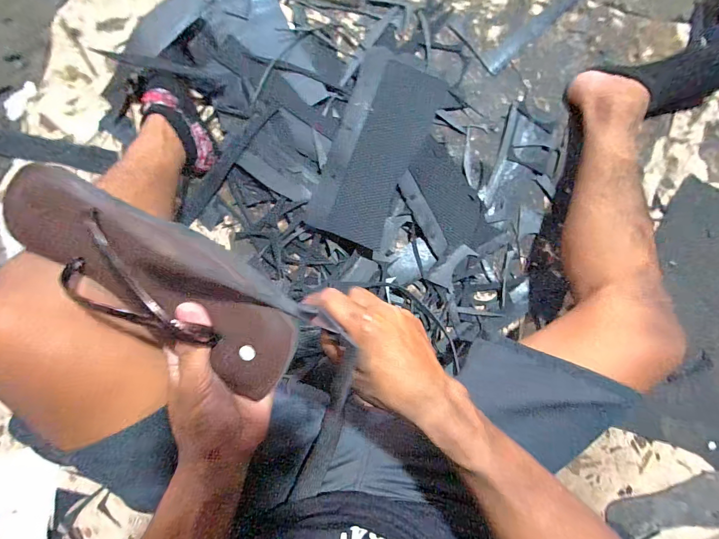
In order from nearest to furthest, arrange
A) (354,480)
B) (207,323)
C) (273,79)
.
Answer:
(207,323)
(354,480)
(273,79)

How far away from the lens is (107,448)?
257mm

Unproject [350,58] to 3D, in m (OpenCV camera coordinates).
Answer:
(-0.015, -0.350, 0.544)

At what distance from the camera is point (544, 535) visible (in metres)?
0.240

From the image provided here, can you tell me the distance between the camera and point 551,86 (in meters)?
0.557

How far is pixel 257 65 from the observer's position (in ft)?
1.729

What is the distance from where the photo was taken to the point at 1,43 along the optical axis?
554mm

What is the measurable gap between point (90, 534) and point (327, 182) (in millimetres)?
711

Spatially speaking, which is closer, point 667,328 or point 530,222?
point 667,328

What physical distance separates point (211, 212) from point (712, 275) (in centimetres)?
84.1

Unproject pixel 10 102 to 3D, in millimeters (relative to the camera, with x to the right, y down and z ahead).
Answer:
(-585, -280, 550)

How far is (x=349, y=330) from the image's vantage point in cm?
26.4

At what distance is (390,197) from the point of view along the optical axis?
0.536 meters

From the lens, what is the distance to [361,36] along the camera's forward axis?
0.554 m

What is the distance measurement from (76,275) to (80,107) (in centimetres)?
47.6

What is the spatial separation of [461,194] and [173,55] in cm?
51.7

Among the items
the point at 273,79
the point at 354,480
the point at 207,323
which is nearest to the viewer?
the point at 207,323

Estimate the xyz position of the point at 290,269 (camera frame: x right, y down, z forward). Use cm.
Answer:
(-11.6, 0.0, 55.1)

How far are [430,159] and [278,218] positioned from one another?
0.268 m

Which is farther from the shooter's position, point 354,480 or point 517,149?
point 517,149

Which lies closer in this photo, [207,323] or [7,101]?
[207,323]

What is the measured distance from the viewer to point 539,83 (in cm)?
55.7

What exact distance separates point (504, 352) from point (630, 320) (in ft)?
0.477
